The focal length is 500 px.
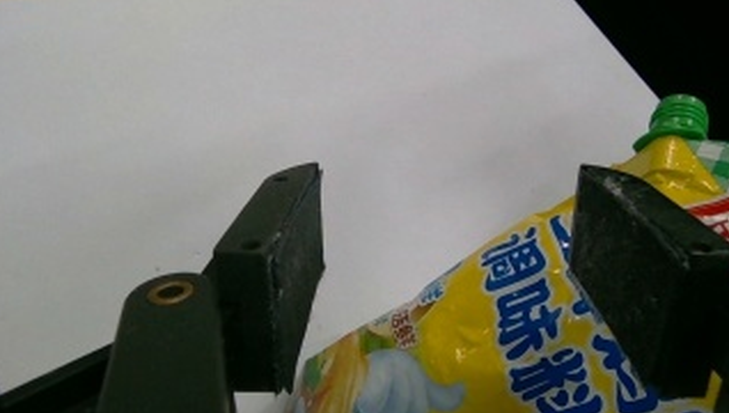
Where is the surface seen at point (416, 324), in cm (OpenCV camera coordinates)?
(1.7, 3.7, 15.8)

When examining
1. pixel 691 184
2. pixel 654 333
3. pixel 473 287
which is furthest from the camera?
pixel 473 287

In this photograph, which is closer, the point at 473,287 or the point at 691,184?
the point at 691,184

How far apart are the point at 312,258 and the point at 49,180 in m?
0.179

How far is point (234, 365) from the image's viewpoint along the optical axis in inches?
3.18

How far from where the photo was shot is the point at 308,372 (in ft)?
0.660

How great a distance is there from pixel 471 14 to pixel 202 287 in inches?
16.76

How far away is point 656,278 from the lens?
0.073m

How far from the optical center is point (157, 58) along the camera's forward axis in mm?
278

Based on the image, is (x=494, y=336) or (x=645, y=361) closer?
(x=645, y=361)

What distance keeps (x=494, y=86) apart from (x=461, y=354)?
306mm

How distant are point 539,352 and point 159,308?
0.330ft

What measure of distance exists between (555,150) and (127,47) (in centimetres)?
31.3

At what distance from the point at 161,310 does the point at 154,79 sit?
9.23 inches

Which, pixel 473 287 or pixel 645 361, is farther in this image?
pixel 473 287

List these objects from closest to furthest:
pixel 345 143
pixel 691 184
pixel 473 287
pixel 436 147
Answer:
pixel 691 184, pixel 473 287, pixel 345 143, pixel 436 147

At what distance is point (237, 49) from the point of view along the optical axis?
1.000 ft

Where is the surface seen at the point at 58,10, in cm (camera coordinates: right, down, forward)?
(-15.9, -10.2, 26.7)

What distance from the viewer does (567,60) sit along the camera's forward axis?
475 mm

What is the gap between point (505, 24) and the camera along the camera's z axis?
1.499ft

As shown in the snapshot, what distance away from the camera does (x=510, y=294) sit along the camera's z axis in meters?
0.144

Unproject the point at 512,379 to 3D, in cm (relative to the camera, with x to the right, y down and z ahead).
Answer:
(4.0, 4.7, 13.3)

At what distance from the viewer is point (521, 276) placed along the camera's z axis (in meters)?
0.145
